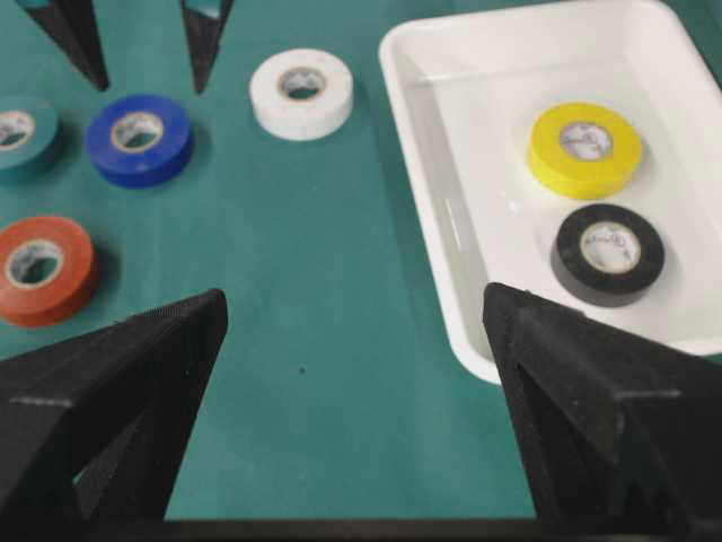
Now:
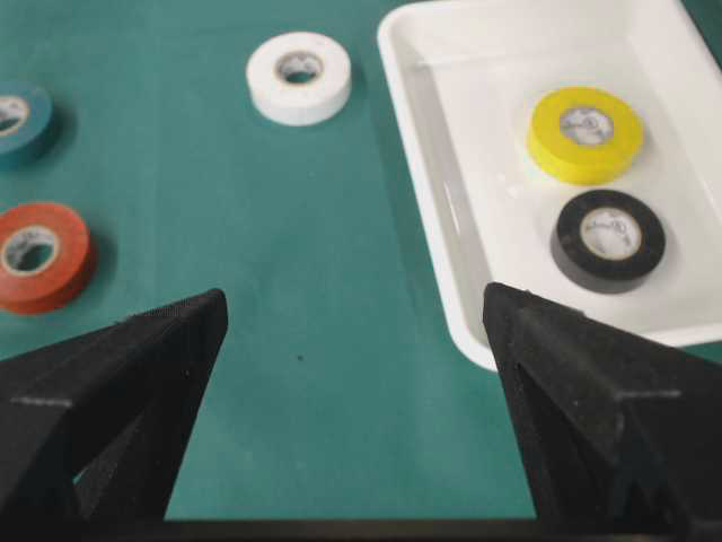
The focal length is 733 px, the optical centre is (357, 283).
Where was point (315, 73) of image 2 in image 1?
[317, 89]
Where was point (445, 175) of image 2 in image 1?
[445, 189]
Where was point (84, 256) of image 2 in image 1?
[87, 268]
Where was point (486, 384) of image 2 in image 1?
[486, 394]
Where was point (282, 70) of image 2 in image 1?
[285, 86]
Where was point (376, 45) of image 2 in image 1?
[378, 63]
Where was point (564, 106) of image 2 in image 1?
[564, 122]
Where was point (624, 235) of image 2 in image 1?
[623, 249]
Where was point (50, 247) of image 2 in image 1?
[54, 261]
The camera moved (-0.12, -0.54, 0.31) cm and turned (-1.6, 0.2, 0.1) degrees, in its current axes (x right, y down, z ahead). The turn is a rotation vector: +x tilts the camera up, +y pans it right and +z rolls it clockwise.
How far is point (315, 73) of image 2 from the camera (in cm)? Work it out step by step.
Same point in image 1: (317, 89)
Lens distortion: small
With the camera's turn undone = (317, 89) rotated by (1.6, -0.2, -0.1) degrees = (314, 67)
Shift in y = 67 - 73 = -6 px, too small to triangulate
Depth by eye ≈ 54.1 cm
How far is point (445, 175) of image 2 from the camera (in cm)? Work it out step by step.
Same point in image 1: (445, 189)
Lens distortion: small
With the camera's turn undone = (445, 189) rotated by (1.6, -0.2, -0.1) degrees = (443, 168)
Shift in y = 168 - 175 = -7 px, too small to triangulate
Depth by eye ≈ 49.4 cm
